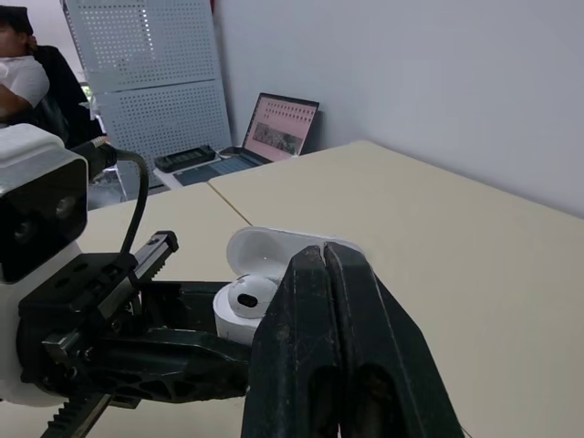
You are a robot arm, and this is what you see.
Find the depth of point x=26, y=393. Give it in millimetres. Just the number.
126
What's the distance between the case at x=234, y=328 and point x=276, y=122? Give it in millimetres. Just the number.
956
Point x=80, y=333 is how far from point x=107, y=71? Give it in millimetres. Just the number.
1150
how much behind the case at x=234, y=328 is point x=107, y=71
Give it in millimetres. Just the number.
922
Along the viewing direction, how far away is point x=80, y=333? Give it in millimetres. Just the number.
118
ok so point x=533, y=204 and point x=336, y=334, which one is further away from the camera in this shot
point x=533, y=204
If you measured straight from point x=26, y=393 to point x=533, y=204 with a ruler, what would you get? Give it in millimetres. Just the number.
649
